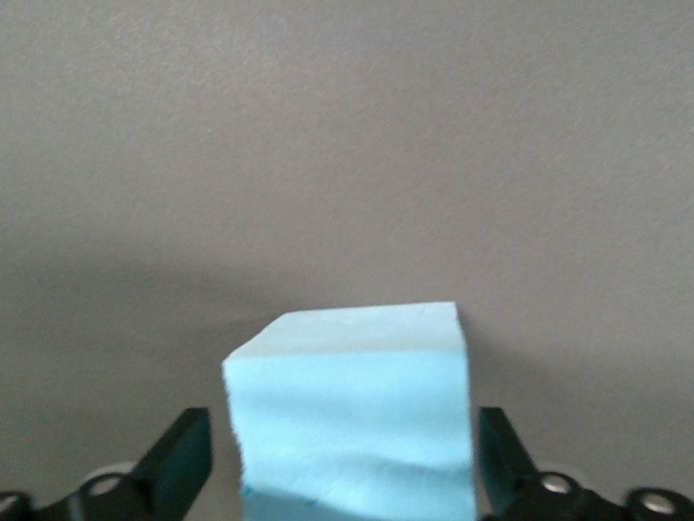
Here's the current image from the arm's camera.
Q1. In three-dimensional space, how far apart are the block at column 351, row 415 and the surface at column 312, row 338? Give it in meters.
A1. 0.027 m

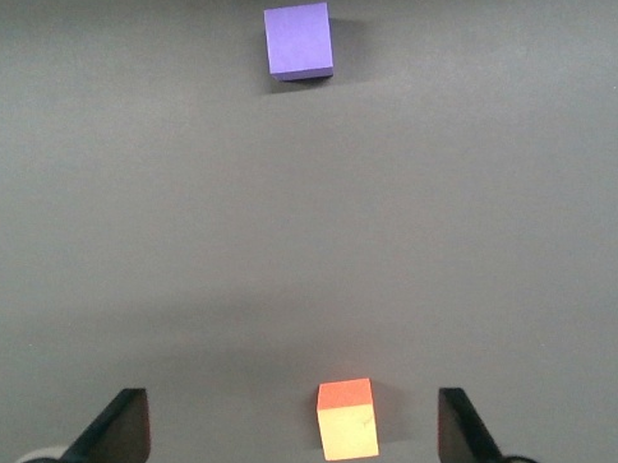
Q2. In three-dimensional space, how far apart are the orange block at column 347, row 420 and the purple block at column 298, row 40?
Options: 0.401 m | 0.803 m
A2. 0.401 m

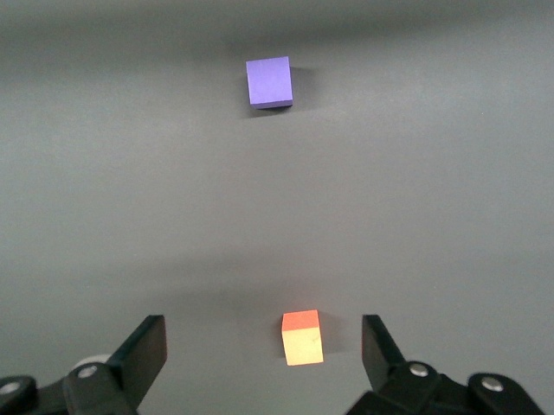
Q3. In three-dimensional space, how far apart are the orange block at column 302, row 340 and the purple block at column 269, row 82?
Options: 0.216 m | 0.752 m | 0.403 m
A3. 0.403 m

